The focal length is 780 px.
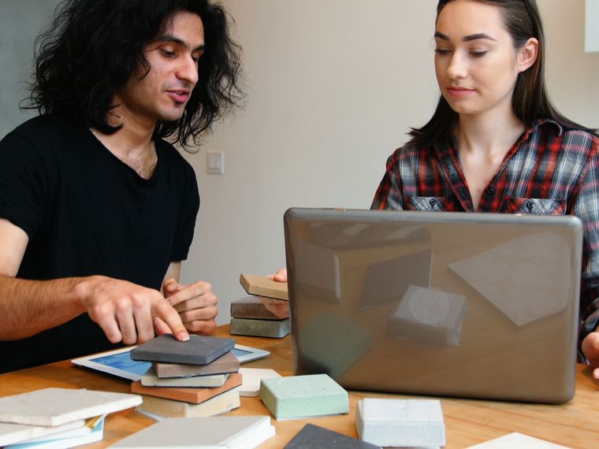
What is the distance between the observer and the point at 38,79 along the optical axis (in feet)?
6.39

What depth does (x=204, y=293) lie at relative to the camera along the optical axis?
4.81 feet

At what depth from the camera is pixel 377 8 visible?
324cm

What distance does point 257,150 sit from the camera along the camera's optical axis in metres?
3.70

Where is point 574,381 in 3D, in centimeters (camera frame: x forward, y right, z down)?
(105, 37, 21)

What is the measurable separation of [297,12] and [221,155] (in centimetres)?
78

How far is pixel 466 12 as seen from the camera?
1.54 metres

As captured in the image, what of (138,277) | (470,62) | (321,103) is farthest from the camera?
(321,103)

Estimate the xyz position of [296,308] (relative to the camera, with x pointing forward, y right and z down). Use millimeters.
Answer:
(1091, -4, 117)

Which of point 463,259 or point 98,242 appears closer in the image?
point 463,259

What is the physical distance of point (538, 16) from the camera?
1619mm

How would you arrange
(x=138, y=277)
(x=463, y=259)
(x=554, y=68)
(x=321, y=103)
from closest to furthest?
(x=463, y=259) → (x=138, y=277) → (x=554, y=68) → (x=321, y=103)

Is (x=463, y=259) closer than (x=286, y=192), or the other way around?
(x=463, y=259)

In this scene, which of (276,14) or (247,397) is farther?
(276,14)

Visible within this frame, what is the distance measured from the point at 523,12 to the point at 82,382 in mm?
1114

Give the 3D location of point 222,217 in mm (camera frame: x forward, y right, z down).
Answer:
(3852, -377, -37)

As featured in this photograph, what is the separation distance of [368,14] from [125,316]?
2.44 meters

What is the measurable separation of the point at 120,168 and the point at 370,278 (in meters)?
0.95

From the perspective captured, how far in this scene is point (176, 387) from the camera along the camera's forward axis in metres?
1.01

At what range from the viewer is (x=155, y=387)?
3.35ft

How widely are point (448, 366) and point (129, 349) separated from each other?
0.58 meters

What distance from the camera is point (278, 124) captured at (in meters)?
3.62

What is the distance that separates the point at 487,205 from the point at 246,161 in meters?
2.23
